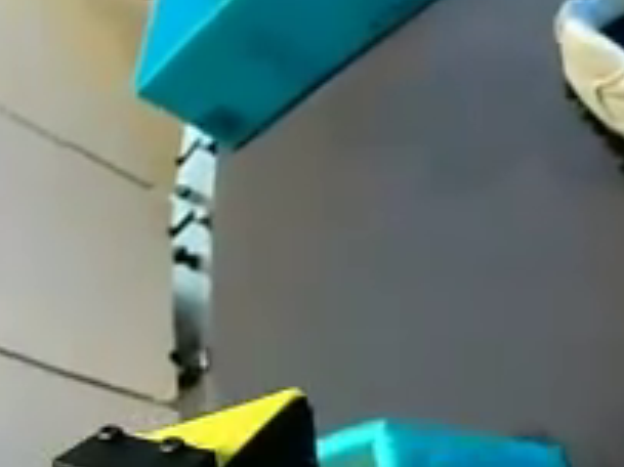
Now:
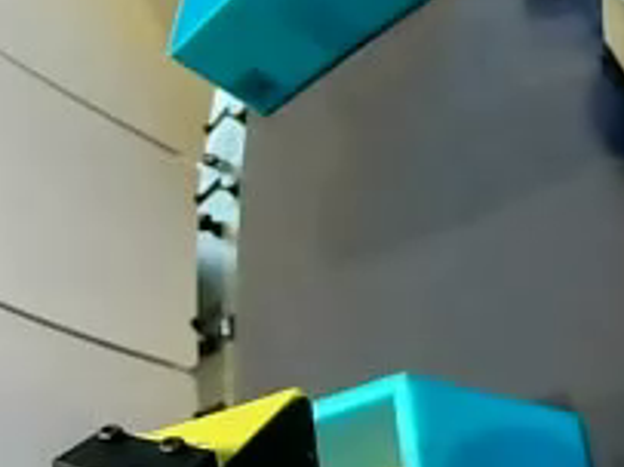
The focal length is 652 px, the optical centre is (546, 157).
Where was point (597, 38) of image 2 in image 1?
[558, 69]
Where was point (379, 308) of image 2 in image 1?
[354, 344]
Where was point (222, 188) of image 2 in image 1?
[196, 221]
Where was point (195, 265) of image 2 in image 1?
[171, 298]
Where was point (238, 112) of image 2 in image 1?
[208, 144]
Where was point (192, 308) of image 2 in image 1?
[169, 341]
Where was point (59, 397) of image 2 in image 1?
[41, 436]
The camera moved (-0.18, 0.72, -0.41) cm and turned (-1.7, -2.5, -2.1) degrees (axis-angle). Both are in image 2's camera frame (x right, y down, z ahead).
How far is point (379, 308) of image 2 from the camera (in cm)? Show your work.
Same point in image 1: (354, 344)
Lens distortion: too large to triangulate
Depth by eye ≈ 46.9 cm
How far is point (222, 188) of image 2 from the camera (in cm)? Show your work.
Same point in image 1: (196, 221)
Lens distortion: too large to triangulate
Depth by eye ≈ 212.0 cm
